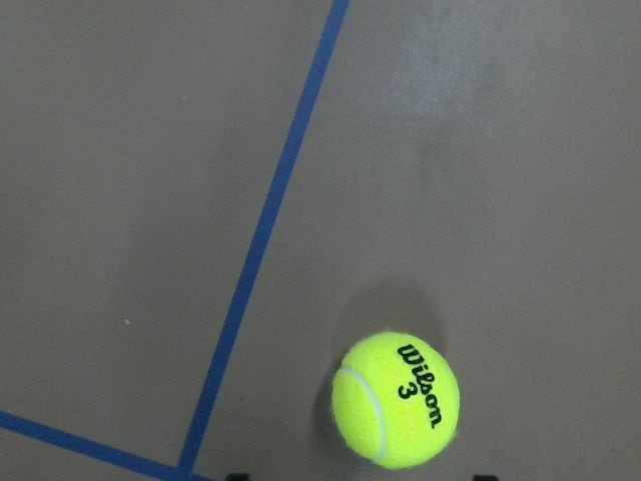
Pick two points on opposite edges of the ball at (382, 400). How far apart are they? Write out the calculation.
Physical span ≈ 6.5 cm
Endpoints: (332, 400), (459, 400)
Apparent span = 459 - 332 = 127 px
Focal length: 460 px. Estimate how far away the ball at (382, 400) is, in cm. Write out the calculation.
Depth = focal length × physical span / apparent span = 460 × 6.5 / 127 = 23.5 cm
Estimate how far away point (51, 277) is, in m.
0.29
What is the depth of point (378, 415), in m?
0.22
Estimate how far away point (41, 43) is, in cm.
29.8
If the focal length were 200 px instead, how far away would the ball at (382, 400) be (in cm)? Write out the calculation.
Depth = focal length × physical span / apparent span = 200 × 6.5 / 127 = 10.2 cm
